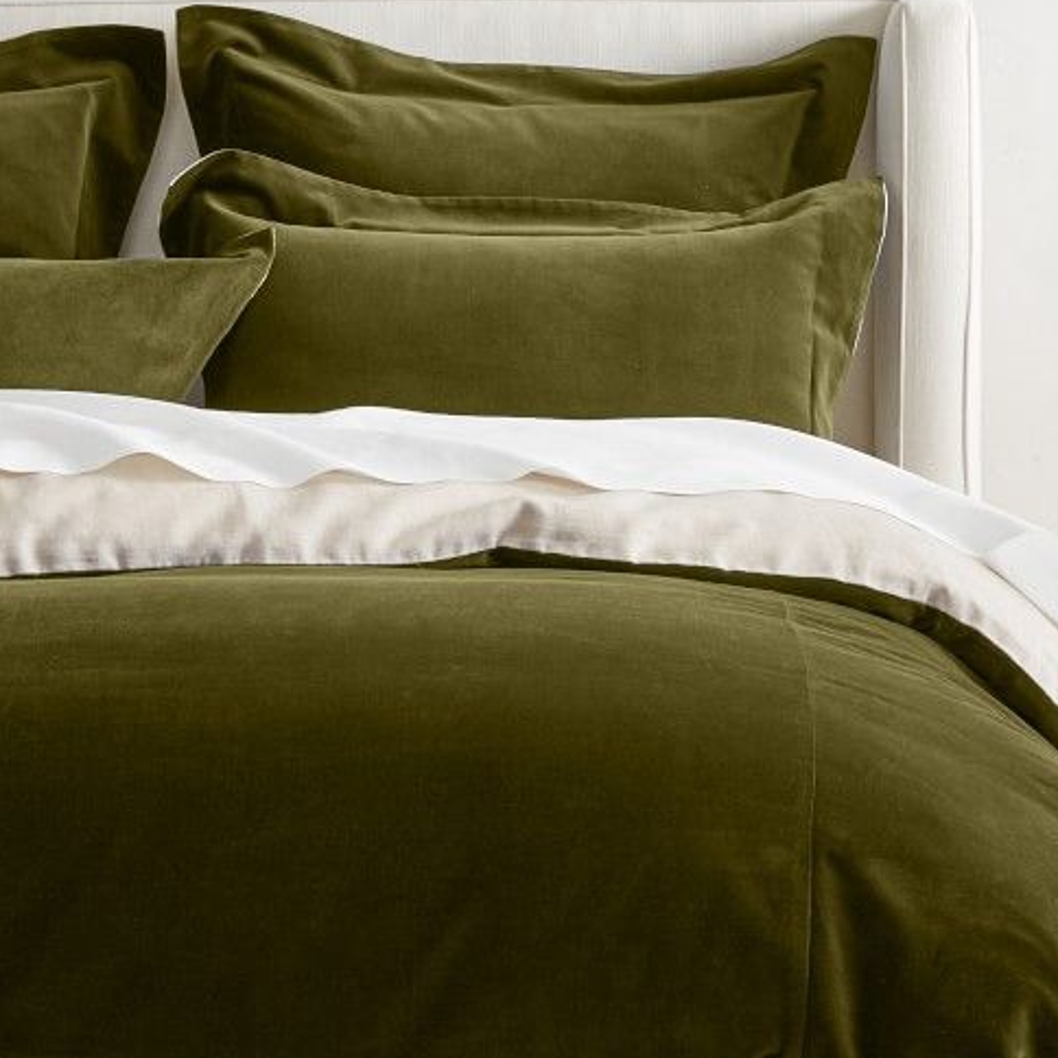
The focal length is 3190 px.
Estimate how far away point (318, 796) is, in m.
2.57
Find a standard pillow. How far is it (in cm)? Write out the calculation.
Position in the image: (532, 302)
Endpoints: (165, 243), (860, 315)
Size in the image = √((860 - 165)² + (315 - 243)²) = 699 px
Actual size ≈ 87.2 cm
Distance from the camera = focal length × actual size / size in the image = 3190 × 87.2 / 699 = 398.0 cm
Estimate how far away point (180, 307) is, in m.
3.87
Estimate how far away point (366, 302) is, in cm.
396.3
